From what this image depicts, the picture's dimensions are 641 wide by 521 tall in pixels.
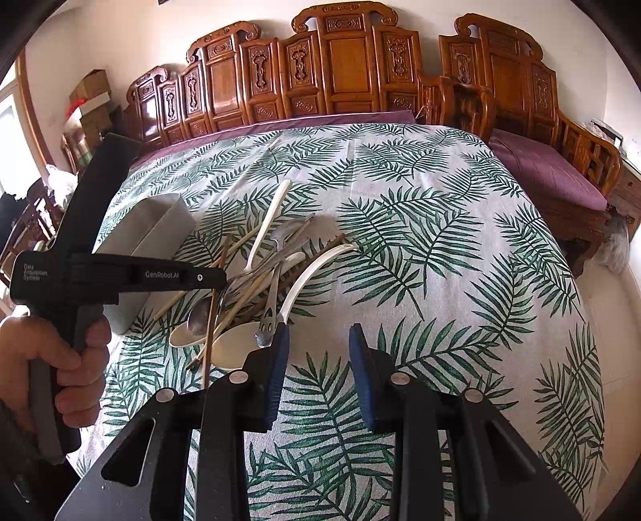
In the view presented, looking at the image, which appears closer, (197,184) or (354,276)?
(354,276)

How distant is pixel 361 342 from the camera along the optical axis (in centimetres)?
11.1

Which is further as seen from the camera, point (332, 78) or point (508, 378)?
point (332, 78)

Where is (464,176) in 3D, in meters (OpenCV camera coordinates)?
(0.235, -0.152, 0.329)

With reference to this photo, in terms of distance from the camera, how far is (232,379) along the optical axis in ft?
0.244

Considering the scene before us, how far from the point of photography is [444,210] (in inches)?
10.87

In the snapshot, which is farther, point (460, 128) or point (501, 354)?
point (460, 128)

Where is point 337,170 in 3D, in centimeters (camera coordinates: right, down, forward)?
(2.9, -16.0, 37.2)

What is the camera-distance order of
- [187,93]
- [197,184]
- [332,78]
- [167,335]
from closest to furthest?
[167,335] → [197,184] → [332,78] → [187,93]

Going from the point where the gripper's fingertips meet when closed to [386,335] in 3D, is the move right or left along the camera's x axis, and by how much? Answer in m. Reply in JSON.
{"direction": "right", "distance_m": 0.052}

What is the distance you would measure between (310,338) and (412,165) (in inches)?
12.86

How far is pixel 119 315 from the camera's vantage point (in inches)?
8.16

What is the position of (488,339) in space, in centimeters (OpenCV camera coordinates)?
(14.0, 5.7, 16.4)

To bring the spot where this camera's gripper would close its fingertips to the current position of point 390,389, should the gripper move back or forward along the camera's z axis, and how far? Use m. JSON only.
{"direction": "back", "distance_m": 0.054}

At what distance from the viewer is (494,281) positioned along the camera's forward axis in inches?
7.83

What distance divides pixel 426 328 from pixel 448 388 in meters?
0.054

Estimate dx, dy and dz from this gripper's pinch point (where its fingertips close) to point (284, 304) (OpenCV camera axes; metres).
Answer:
(-0.030, -0.009, 0.071)

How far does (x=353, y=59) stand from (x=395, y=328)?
4.070 ft

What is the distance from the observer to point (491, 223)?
0.827 ft

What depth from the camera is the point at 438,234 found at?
25.0 centimetres

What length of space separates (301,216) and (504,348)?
0.265 metres

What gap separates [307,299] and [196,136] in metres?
1.564

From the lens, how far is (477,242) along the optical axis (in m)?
0.236

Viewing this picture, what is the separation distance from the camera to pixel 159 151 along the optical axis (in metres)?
1.281

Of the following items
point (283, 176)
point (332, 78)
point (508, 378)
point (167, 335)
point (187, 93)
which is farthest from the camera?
point (187, 93)

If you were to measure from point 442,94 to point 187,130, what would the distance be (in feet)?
4.830

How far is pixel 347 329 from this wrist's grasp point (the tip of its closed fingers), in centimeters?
7.0
